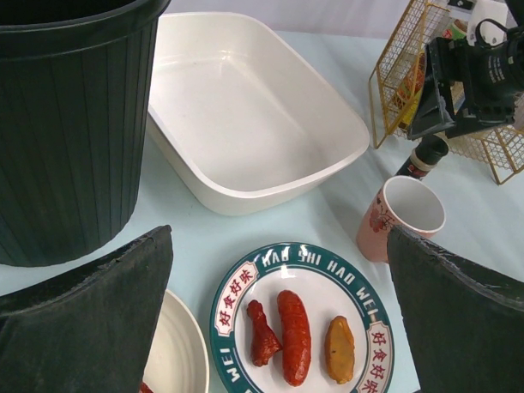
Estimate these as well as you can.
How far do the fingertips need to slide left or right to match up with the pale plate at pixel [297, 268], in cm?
Right by 1.9 cm.
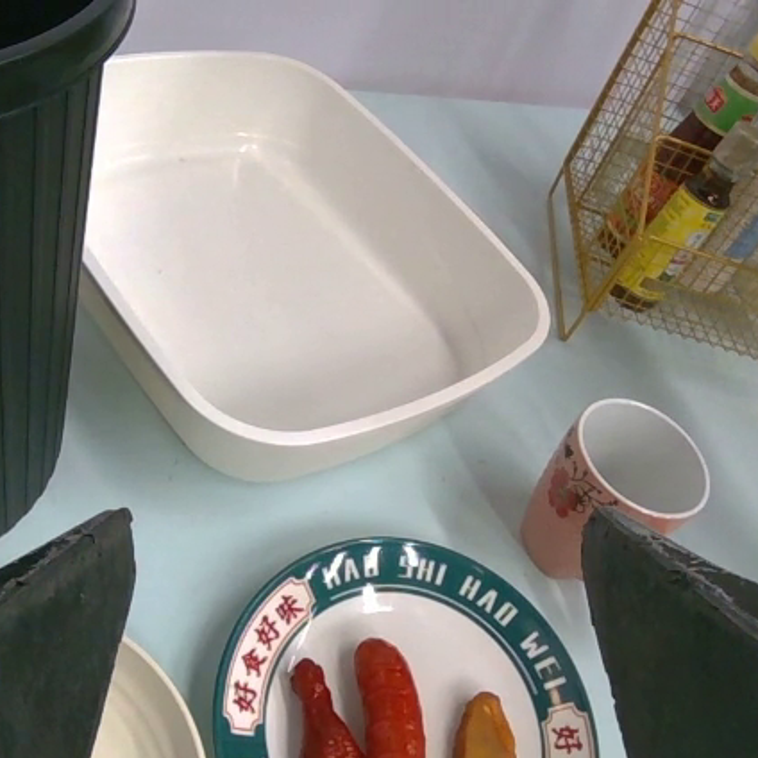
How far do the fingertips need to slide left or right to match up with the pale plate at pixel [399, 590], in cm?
Right by 2.2 cm.
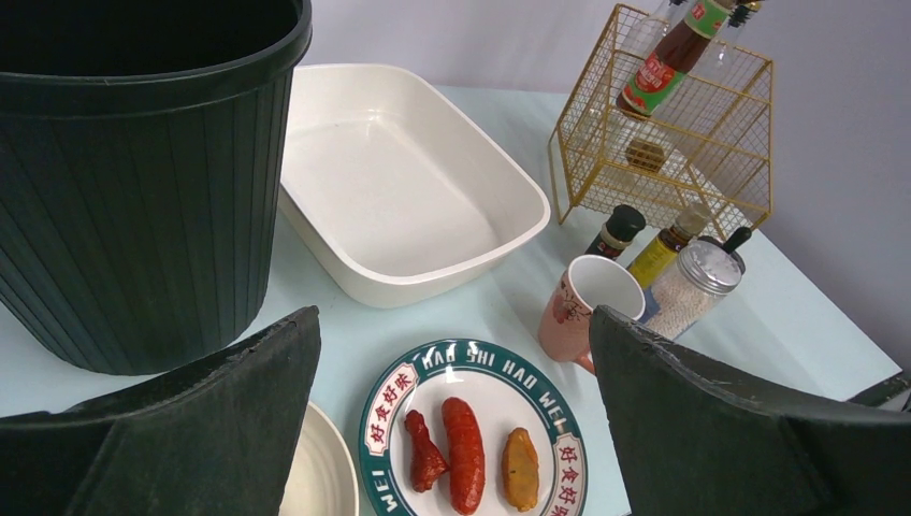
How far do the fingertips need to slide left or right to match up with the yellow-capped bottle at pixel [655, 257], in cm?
Right by 23.1 cm.
